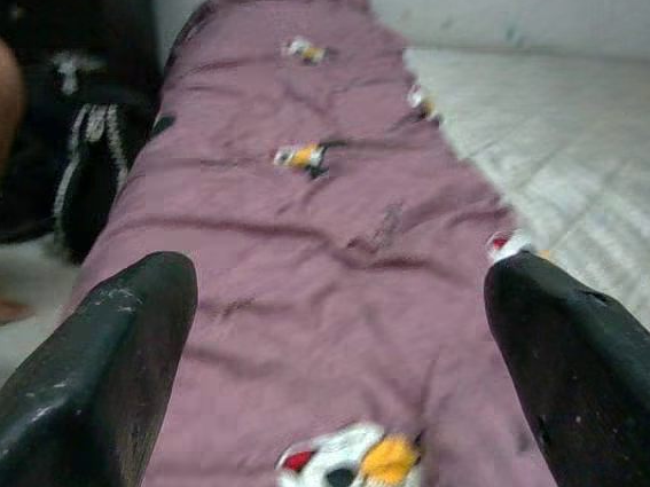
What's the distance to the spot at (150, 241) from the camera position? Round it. 47 centimeters
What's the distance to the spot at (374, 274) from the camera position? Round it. 45 centimeters
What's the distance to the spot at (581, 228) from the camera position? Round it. 60 centimeters
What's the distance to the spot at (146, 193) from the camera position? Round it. 56 centimeters
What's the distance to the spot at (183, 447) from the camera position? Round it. 30 centimeters
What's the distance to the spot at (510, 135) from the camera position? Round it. 83 centimeters
